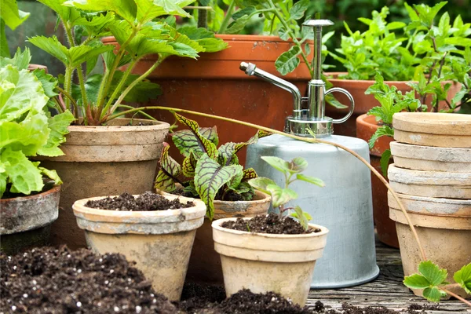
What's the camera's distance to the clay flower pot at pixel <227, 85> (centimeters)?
103.5 cm
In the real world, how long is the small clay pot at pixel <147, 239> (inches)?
3.8 in
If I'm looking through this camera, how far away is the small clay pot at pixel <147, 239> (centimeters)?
80.9 cm
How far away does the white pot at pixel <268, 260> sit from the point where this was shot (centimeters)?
79.9 cm
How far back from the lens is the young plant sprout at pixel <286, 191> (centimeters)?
80.3 cm
